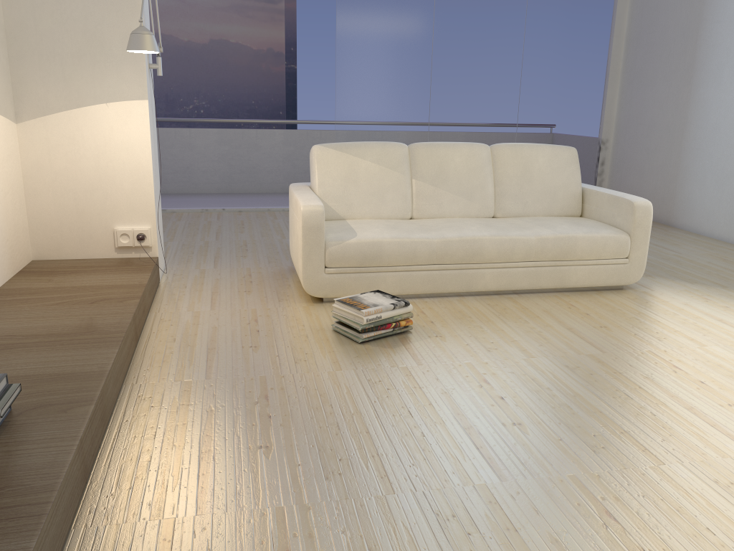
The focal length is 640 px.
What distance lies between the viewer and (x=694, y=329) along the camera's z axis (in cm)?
331

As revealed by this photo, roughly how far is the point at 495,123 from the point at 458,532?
18.8 feet

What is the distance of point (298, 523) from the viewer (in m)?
1.72

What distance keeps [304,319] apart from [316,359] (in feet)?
1.78

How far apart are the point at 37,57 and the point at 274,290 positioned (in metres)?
1.82

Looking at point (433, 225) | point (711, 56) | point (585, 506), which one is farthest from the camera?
point (711, 56)

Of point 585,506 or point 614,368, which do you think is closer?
point 585,506

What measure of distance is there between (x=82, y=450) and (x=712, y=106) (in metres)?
5.79

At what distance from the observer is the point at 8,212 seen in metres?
3.36

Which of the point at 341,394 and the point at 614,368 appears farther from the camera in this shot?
the point at 614,368

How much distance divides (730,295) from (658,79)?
3.24 metres

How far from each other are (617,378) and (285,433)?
1.44 m

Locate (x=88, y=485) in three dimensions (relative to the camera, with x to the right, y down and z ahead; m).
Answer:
(-0.82, 0.62, 1.86)

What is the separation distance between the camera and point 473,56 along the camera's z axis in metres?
6.58

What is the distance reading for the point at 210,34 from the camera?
37.4 ft

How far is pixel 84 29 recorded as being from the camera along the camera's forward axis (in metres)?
3.49

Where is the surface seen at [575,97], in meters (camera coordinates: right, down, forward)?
(2.28, -1.94, 6.93)

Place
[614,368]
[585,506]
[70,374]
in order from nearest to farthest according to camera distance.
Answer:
1. [585,506]
2. [70,374]
3. [614,368]

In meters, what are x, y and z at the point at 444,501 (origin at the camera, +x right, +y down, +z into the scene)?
(0.22, 0.65, 1.83)

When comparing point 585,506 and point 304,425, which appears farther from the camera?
point 304,425

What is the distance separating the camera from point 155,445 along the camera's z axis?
2089 mm

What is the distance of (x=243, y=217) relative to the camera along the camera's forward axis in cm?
615

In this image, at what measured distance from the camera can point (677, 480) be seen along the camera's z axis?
6.43 ft
